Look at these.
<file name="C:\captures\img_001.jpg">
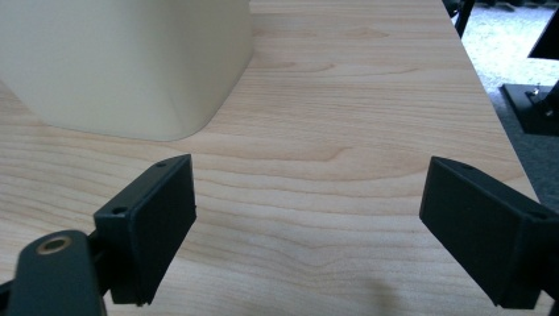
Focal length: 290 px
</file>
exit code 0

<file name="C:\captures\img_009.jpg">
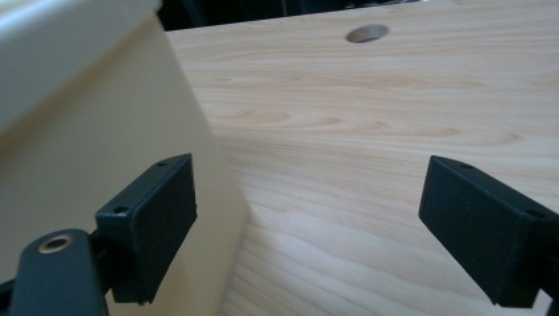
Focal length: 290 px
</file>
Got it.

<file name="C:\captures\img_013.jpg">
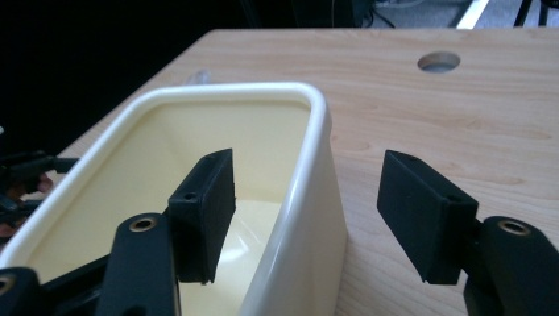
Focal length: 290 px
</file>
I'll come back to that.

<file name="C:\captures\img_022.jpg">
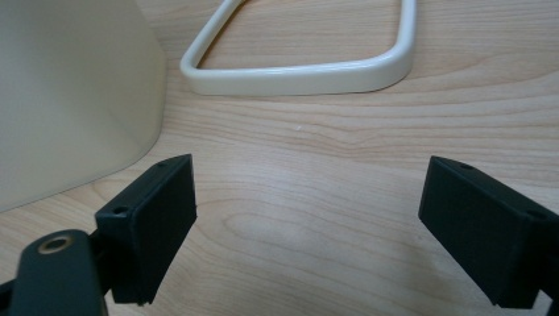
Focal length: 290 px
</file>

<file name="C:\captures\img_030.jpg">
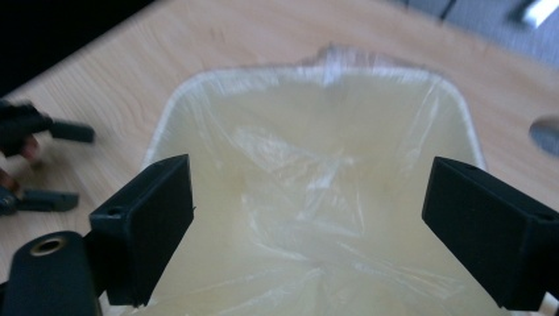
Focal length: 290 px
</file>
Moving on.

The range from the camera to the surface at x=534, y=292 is 64 mm.
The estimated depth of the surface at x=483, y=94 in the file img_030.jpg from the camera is 306 mm.
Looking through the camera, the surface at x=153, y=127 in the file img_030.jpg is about 343 mm away.
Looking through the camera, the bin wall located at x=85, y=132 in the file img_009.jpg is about 83 mm away.
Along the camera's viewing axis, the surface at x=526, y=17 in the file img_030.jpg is 1136 mm out.
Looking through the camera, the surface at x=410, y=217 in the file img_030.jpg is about 243 mm away.
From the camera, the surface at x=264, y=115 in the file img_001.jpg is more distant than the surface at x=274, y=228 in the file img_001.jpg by 61 mm.
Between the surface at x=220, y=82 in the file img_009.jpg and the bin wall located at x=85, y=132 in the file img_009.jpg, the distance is 292 mm.
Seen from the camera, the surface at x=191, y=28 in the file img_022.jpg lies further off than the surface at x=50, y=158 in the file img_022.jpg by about 125 mm.
